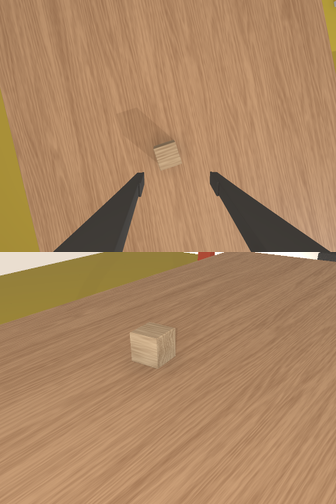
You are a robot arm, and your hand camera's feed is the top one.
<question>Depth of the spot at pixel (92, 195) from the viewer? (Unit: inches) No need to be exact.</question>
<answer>16</answer>
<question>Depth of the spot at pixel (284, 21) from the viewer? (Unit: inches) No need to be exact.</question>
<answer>16</answer>
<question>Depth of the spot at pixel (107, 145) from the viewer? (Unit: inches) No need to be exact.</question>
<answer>16</answer>
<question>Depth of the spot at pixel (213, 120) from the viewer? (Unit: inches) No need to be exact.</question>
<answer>16</answer>
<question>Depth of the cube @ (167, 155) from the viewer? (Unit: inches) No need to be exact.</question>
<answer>14</answer>
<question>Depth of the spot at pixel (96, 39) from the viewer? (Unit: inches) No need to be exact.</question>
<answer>15</answer>
